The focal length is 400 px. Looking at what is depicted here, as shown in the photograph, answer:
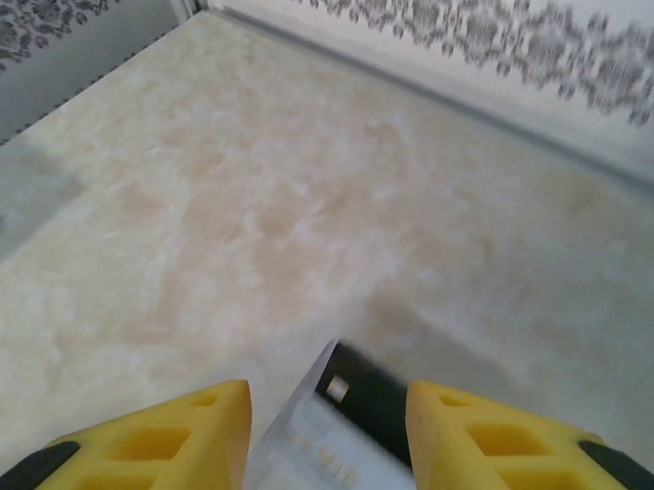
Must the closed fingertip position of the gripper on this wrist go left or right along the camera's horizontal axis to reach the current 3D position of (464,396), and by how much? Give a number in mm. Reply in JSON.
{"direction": "right", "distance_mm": 27}

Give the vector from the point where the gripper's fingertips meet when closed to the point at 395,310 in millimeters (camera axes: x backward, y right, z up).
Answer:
(-217, 52, -12)

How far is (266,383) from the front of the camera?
0.967 feet

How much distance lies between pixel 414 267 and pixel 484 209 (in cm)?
8.5

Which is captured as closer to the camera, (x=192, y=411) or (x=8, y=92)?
(x=192, y=411)

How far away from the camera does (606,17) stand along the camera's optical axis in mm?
294

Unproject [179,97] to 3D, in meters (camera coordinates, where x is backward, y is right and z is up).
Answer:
(-0.479, -0.177, 0.182)

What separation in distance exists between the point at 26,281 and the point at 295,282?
25.5 centimetres

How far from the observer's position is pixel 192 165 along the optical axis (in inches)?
16.46

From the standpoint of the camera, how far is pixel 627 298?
0.964ft

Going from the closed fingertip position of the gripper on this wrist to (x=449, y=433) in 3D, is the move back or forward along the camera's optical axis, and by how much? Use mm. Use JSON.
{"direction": "back", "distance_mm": 27}

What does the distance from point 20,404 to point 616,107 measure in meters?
0.537

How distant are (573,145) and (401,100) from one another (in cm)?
17.4

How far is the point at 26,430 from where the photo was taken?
297mm

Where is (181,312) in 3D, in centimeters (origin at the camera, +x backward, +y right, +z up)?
(-33.2, -12.1, -5.3)

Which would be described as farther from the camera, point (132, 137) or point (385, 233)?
point (132, 137)

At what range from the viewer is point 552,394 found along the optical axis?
26.8cm

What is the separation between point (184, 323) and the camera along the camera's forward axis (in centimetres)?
32.7

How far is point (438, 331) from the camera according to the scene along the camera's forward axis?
0.299 metres

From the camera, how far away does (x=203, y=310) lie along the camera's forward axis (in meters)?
0.330

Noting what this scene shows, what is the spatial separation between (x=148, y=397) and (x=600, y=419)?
31.3 centimetres

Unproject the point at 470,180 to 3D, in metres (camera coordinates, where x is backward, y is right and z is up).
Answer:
(-0.365, 0.131, 0.063)

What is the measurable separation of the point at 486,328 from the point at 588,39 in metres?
0.240

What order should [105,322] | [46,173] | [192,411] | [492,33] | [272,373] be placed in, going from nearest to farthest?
1. [192,411]
2. [272,373]
3. [105,322]
4. [492,33]
5. [46,173]

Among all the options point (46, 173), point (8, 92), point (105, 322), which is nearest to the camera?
point (105, 322)

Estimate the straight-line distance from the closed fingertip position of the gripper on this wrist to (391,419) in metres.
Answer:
0.143

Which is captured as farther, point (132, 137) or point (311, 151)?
point (132, 137)
